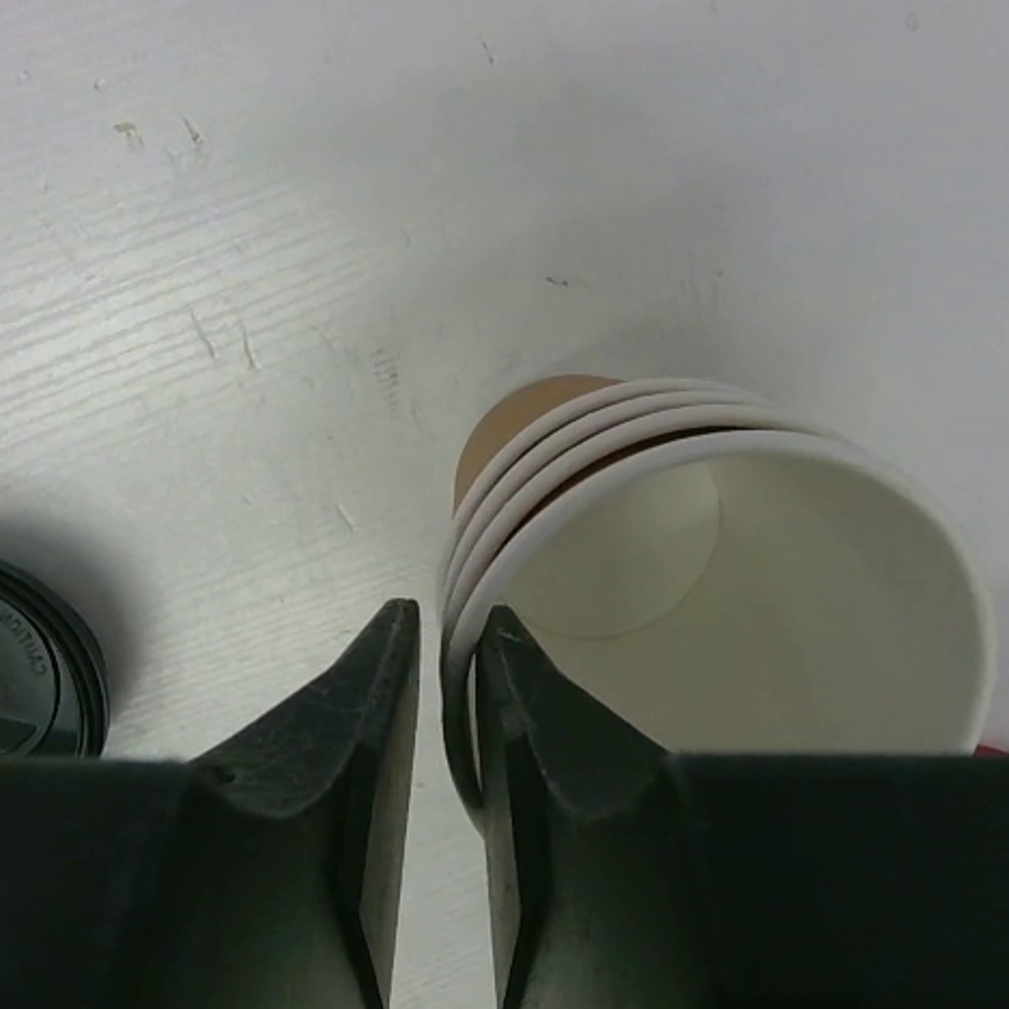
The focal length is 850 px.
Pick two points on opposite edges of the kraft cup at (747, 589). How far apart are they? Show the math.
Physical size ≈ 9.1 cm
Edges: (443, 624), (973, 564)
Size in pixels = √((973 - 443)² + (624 - 564)²) = 533 px
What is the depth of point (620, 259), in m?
0.24
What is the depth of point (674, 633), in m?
0.21
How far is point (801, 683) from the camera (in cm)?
16.9
